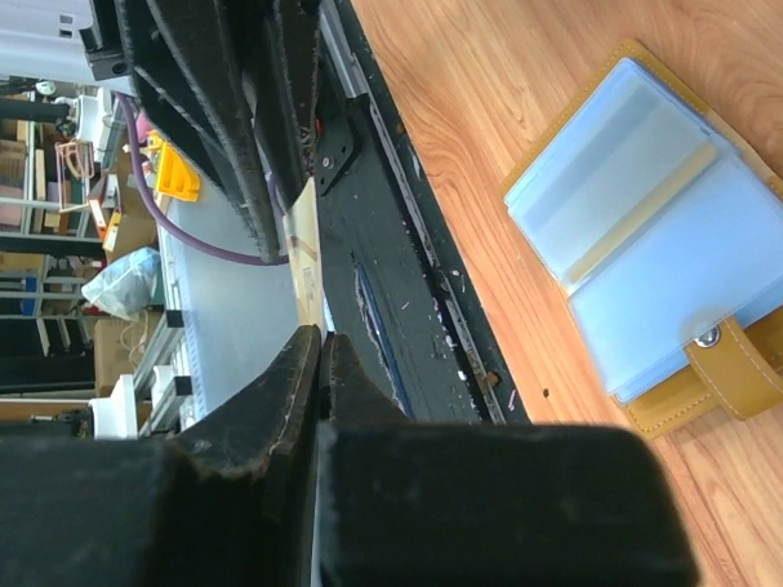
### Does a 50 mm opening suffice to grasp the card holder at column 683, row 250 across its width?
(1) No (2) Yes
1

### How long is it, the card holder at column 683, row 250?
(1) 148 mm (2) 260 mm
1

